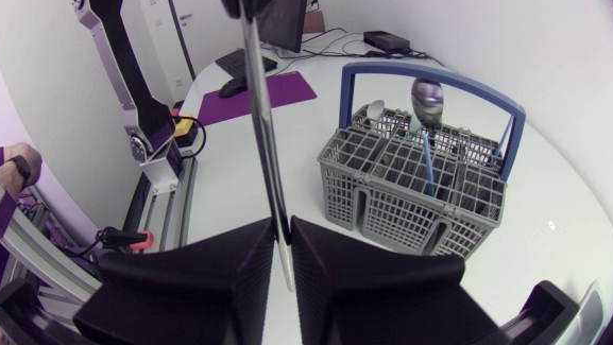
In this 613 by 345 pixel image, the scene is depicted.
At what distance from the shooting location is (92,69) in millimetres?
1022

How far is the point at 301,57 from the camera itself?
3.125 feet

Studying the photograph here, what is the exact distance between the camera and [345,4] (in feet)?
4.481

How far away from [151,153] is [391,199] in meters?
0.365

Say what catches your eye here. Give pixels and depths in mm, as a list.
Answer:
- blue handle (437, 74): 194 mm

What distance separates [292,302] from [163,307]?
10.57 inches

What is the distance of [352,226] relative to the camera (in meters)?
0.328

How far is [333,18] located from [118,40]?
1.836 metres

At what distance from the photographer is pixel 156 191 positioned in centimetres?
37.6

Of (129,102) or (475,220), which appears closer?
(475,220)

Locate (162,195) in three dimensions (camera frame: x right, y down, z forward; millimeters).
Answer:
(-252, 44, 369)

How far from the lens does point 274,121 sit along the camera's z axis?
581 mm

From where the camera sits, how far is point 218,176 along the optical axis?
1.485ft

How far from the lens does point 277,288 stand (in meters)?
0.284

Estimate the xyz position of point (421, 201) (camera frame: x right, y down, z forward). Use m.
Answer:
(0.113, 0.029, 0.219)

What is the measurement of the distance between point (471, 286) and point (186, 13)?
9.762 ft

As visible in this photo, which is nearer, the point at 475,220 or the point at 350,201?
the point at 475,220

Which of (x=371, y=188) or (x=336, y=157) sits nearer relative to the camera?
(x=371, y=188)
